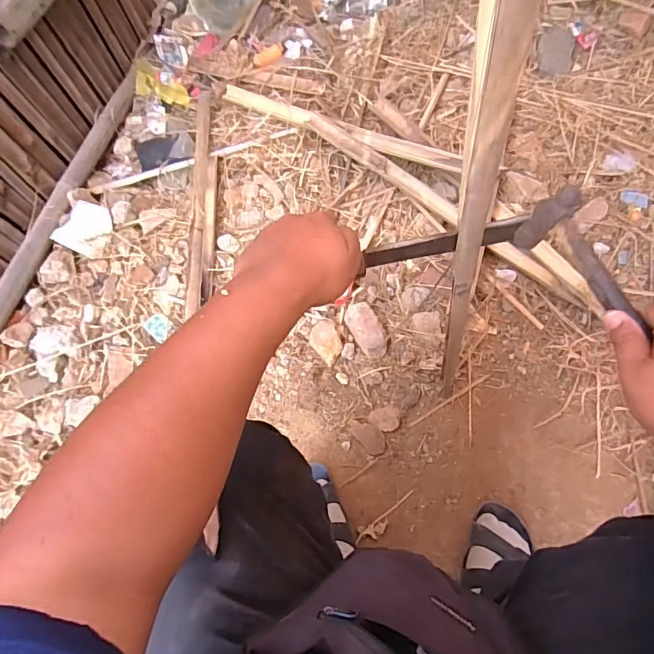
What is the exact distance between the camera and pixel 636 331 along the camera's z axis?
0.334 meters

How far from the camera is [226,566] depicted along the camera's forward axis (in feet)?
1.315

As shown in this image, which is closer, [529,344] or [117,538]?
[117,538]

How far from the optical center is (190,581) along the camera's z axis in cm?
40.0

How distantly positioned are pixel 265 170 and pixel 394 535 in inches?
33.76

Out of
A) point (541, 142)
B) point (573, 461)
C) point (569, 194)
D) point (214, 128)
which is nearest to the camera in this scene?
point (569, 194)

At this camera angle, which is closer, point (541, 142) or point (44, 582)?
point (44, 582)

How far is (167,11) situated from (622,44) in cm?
130.0

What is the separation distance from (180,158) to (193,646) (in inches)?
41.60

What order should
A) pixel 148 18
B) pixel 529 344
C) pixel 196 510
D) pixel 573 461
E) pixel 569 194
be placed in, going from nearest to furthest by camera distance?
pixel 196 510 < pixel 569 194 < pixel 573 461 < pixel 529 344 < pixel 148 18

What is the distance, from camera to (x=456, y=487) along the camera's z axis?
2.632ft

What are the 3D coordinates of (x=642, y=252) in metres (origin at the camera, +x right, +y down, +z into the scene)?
(0.659, -0.154, 0.911)

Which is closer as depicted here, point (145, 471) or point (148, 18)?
point (145, 471)

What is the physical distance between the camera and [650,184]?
0.992 meters

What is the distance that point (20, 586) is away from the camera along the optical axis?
0.779 feet

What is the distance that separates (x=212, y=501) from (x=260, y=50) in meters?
1.394

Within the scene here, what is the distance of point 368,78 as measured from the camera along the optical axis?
1206mm

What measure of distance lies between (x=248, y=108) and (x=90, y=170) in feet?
1.386

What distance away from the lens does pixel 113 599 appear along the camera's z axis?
24.7cm

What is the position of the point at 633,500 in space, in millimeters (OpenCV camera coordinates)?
(519, 294, 737)

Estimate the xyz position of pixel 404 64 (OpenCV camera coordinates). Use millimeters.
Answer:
(211, -699, 1230)

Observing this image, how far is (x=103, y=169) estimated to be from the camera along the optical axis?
4.114 ft

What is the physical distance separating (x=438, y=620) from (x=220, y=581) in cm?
18.2
